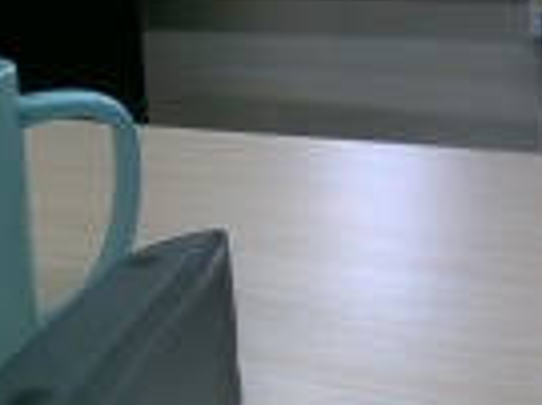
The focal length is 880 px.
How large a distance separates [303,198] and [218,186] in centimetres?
5.6

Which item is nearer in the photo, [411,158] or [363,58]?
[411,158]

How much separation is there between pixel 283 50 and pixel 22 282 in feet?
4.711

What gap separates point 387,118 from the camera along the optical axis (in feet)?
5.249

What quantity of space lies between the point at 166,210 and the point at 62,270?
0.083m

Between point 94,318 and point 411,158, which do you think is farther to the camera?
point 411,158

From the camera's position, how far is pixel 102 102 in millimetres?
273

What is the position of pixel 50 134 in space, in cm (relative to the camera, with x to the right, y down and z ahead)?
(-14.7, -4.7, 65.8)

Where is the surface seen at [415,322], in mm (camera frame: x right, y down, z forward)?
(52, 43, 312)

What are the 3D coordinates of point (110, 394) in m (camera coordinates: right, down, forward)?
(-0.012, 0.015, 0.073)

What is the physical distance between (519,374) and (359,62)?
136.6cm

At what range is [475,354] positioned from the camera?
282 mm

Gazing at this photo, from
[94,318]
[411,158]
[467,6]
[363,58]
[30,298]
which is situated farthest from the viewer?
[363,58]

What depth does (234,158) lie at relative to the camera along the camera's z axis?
1.829 ft

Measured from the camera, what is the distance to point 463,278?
344mm

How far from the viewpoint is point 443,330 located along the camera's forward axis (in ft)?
0.991

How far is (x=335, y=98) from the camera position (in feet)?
5.380

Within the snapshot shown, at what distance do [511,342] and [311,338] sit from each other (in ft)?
0.230

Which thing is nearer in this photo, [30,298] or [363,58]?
[30,298]

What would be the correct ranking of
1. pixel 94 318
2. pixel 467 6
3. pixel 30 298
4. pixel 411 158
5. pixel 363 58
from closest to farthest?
pixel 94 318, pixel 30 298, pixel 411 158, pixel 467 6, pixel 363 58

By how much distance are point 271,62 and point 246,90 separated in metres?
0.078

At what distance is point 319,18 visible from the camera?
1608 mm

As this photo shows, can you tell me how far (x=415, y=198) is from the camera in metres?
0.452
